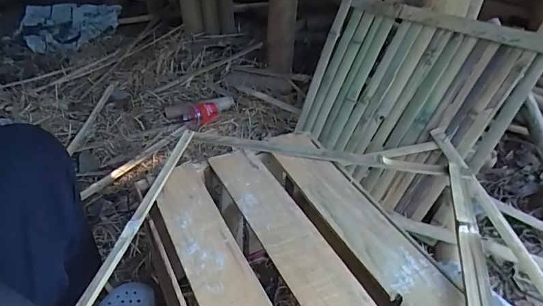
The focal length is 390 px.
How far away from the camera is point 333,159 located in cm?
75.1

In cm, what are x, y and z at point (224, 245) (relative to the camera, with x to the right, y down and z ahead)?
(-7.3, 14.2, 58.4)

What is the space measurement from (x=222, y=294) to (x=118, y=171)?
0.684m

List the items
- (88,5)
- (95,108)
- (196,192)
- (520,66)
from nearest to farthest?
(196,192)
(520,66)
(95,108)
(88,5)

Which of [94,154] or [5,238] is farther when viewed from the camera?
[94,154]

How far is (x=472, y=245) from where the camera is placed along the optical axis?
59.9 centimetres

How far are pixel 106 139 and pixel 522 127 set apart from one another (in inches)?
49.44

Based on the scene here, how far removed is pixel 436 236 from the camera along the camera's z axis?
95.7cm

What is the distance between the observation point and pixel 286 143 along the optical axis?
798 mm

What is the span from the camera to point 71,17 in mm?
1788

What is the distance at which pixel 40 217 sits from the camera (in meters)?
0.491

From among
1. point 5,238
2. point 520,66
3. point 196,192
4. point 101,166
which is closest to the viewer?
point 5,238

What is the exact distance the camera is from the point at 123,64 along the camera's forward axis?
1.499 meters

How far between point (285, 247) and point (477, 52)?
647 millimetres

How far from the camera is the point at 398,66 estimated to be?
1.032 meters

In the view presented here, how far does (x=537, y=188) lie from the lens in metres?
1.113

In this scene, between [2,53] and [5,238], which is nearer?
[5,238]

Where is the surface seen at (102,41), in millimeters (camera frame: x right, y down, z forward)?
(-736, -482, 1632)

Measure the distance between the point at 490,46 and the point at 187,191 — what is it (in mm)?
713

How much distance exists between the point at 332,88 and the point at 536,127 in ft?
1.713

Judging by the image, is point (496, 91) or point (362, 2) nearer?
point (496, 91)

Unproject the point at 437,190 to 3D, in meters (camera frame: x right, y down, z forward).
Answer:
(0.385, 0.091, 0.980)

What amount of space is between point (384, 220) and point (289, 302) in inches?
12.56
